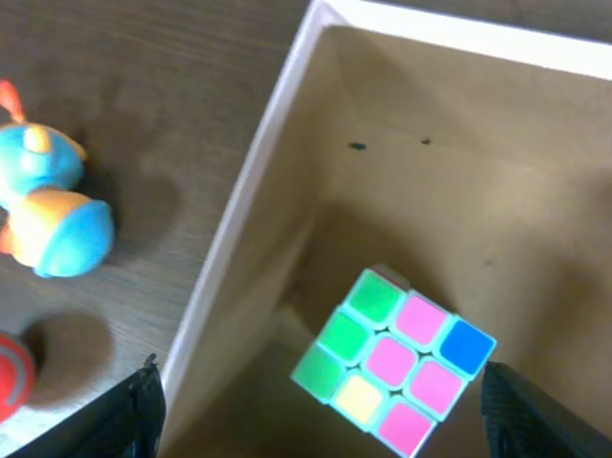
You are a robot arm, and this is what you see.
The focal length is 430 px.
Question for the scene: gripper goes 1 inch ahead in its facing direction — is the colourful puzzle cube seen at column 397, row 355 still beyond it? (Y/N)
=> Y
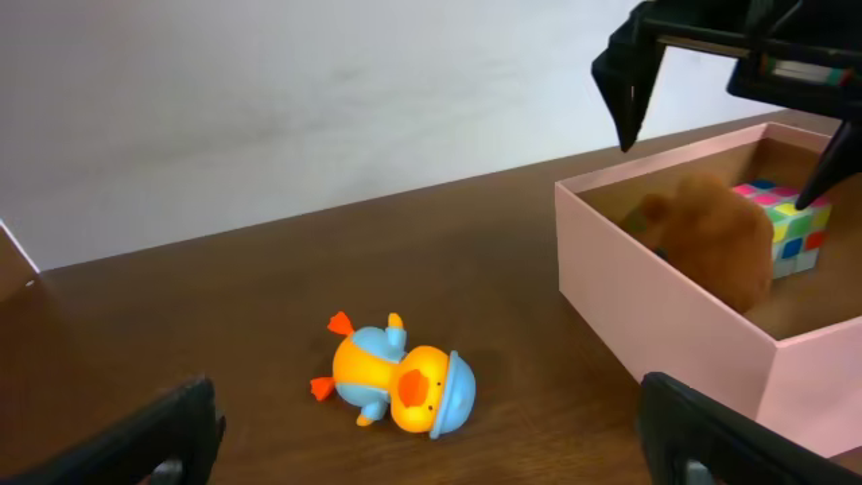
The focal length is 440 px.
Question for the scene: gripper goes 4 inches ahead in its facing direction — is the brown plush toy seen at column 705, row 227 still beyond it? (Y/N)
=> Y
